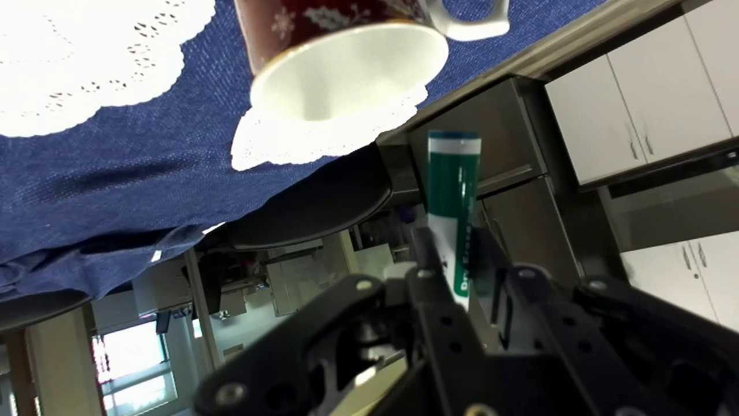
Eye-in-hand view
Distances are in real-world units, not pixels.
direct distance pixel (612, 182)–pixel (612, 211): 0.53m
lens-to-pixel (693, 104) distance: 2.61m
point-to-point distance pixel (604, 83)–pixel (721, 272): 1.49m
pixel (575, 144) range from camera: 3.12m
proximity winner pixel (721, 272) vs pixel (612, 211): pixel (721, 272)
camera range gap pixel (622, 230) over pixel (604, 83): 0.45m
